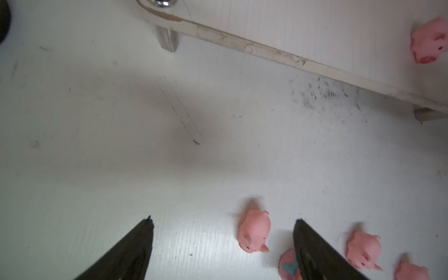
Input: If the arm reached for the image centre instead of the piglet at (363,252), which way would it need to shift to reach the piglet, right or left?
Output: right
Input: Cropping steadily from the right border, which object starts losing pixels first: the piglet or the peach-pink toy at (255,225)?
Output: the piglet
